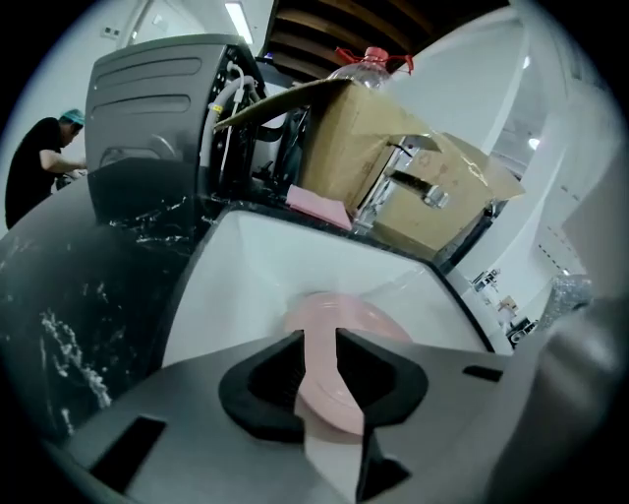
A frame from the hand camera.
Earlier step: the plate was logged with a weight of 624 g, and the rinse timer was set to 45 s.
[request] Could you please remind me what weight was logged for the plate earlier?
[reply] The plate was logged with a weight of 624 g.
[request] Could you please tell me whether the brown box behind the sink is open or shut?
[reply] The brown box is open, with its flaps spread outwards.
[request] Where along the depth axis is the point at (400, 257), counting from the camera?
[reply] 28.3 cm
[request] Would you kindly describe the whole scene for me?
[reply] A gripper is positioned over a white sink with a round pink plate in it, set in a dark countertop with white veins. Behind the sink are a brown box, a pink cloth-like item and a large grey appliance. A person in dark clothes and a blue-green head covering is working in the background on the left.
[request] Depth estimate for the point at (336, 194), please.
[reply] 30.2 cm
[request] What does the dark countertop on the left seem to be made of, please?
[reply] It seems to be made of black stone with white veins, much like marble.
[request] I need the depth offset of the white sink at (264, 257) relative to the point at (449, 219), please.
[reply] -14.8 cm
